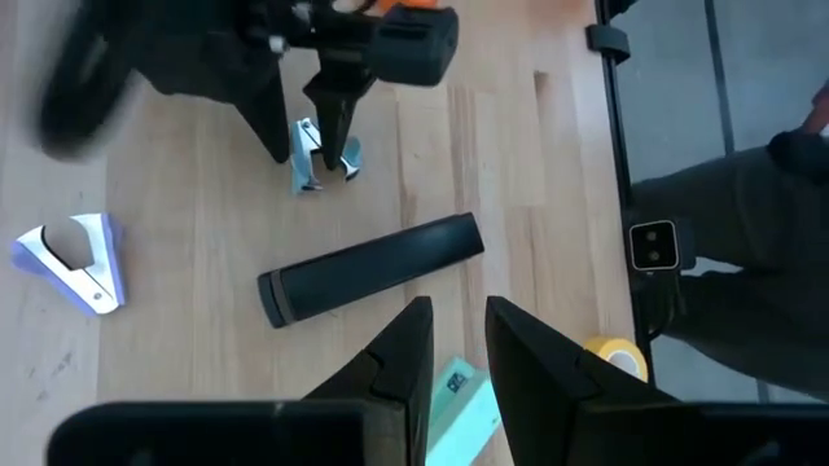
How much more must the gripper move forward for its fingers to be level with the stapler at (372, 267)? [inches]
5.2 inches ahead.
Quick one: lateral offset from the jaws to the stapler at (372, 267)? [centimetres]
Close to 3.7 centimetres to the left.
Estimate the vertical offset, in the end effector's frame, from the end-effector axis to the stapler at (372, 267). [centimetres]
Move 4.6 centimetres down.
